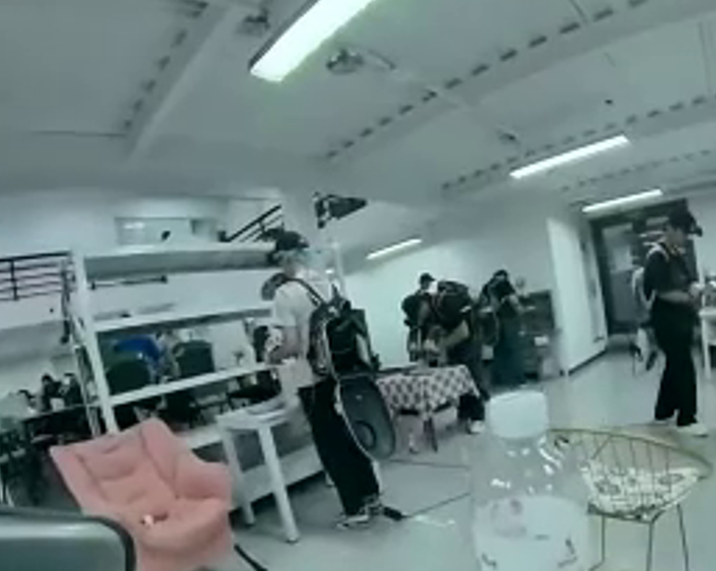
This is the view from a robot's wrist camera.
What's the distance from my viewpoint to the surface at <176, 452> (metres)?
2.103 metres.
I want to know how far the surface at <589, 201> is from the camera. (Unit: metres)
5.384 metres.
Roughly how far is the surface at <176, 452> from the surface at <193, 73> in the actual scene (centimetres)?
215.7 centimetres.
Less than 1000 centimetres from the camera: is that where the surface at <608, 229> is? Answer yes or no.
Yes.
